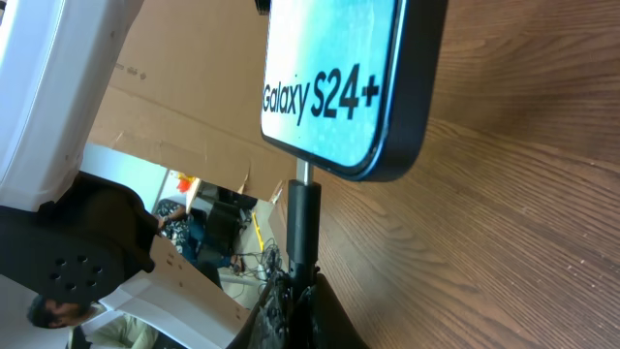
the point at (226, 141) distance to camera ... 848 mm
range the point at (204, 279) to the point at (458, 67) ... 450 mm
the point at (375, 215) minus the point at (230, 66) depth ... -259 mm
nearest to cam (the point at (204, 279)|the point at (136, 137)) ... the point at (204, 279)
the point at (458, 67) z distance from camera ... 468 mm
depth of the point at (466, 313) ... 334 mm
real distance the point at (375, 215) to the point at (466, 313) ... 213 mm
